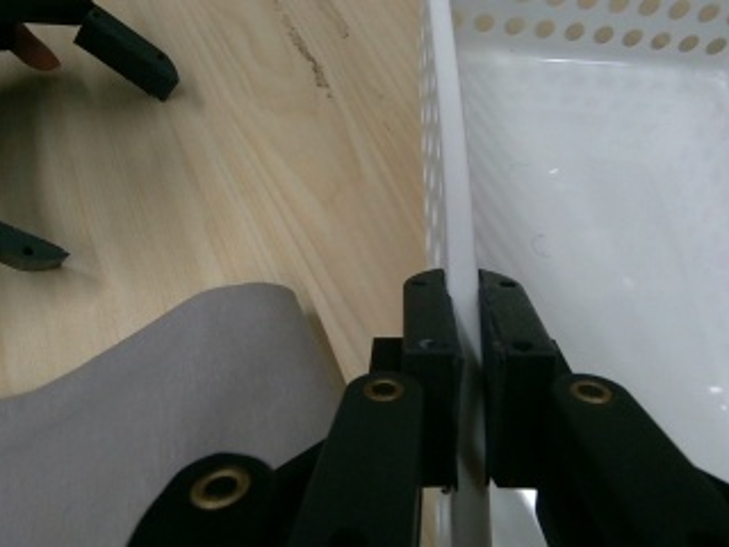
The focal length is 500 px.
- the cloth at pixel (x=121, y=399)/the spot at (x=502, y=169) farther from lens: the spot at (x=502, y=169)
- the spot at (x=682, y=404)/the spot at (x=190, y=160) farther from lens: the spot at (x=190, y=160)
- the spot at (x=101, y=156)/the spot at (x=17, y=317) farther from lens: the spot at (x=101, y=156)
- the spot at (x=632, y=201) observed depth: 8 in
